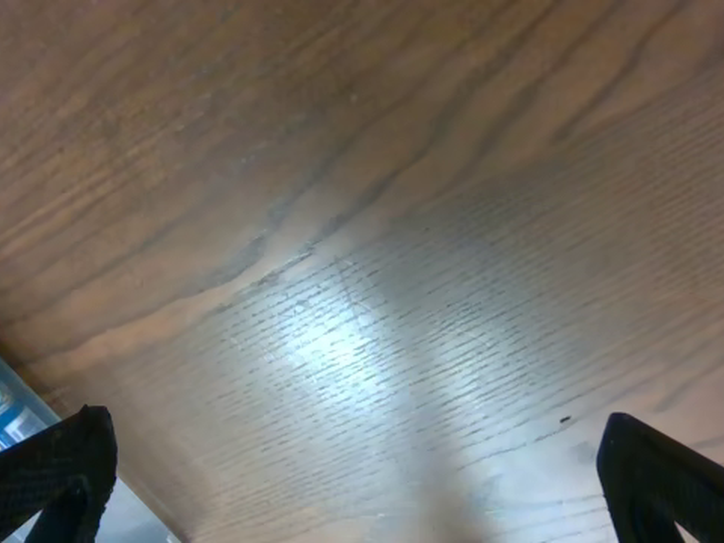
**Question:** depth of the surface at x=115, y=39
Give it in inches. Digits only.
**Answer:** 7.8

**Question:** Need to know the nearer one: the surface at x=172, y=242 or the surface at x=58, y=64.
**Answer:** surface at x=58, y=64

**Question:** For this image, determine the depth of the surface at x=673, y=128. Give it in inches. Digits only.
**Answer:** 8.5

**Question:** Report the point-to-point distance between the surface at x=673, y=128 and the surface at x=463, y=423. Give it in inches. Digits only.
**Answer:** 7.3

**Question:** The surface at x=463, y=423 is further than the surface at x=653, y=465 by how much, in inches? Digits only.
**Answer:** 8.3

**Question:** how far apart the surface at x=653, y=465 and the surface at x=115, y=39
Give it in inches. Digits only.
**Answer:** 9.0

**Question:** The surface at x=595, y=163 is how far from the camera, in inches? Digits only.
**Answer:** 8.8

